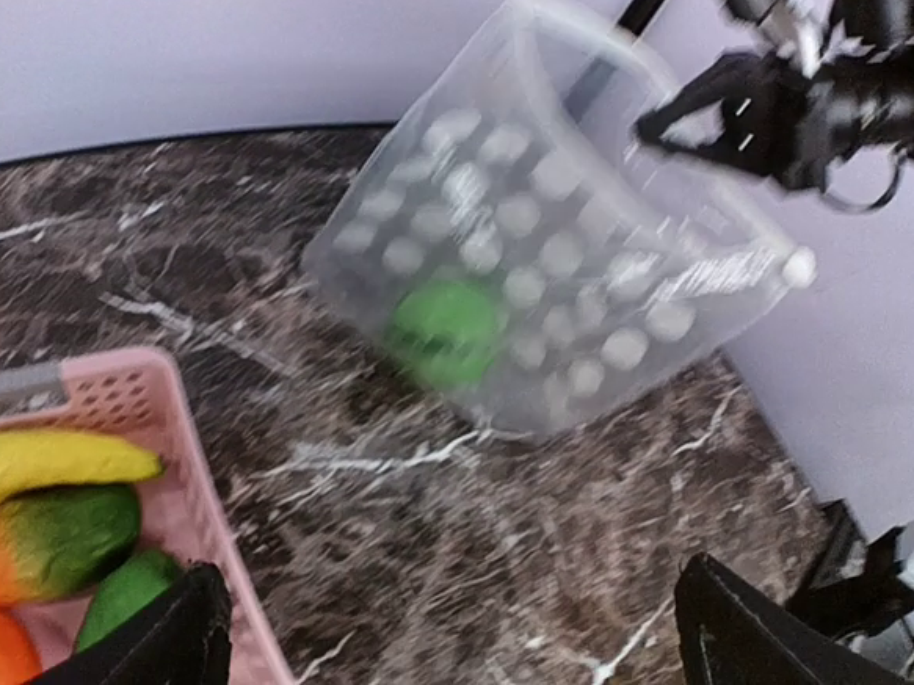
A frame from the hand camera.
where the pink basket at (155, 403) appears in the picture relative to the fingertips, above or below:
Above.
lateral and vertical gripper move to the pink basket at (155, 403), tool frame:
17.8 cm to the left; 8.3 cm down.
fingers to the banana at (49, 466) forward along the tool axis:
10.5 cm.
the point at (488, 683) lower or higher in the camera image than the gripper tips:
Lower.
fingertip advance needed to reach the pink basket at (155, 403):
18.1 cm.
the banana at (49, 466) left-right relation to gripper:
Left.
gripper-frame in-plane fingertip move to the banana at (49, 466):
20.8 cm to the left; 7.6 cm down.
